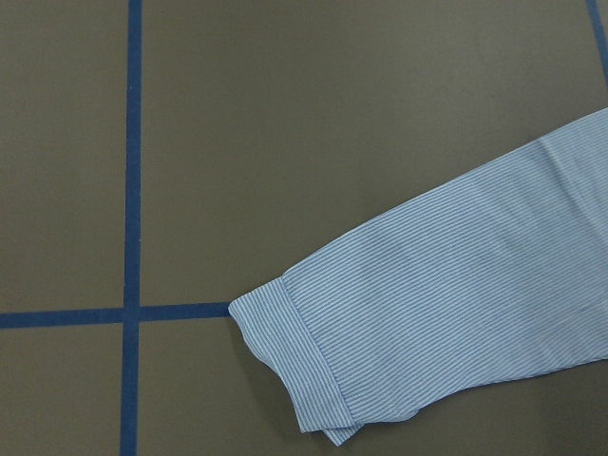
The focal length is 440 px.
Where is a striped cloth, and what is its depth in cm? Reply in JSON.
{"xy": [471, 285], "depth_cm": 32.2}
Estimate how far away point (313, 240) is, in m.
0.32
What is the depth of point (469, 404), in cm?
30.6
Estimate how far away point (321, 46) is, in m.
0.35
